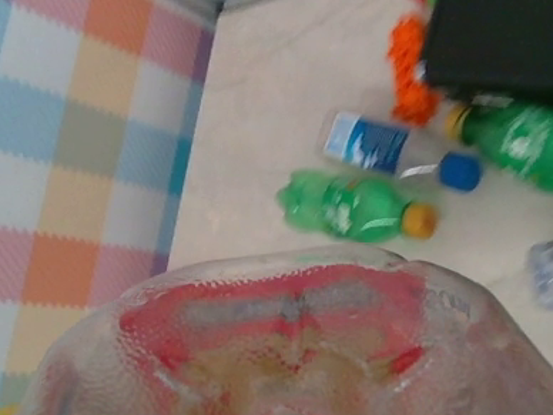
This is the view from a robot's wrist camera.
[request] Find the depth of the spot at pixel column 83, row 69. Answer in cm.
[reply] 72.8cm
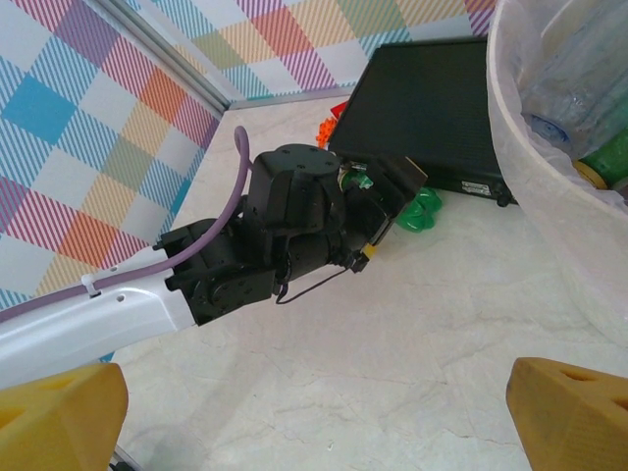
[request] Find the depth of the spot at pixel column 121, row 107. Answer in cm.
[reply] 77.6cm
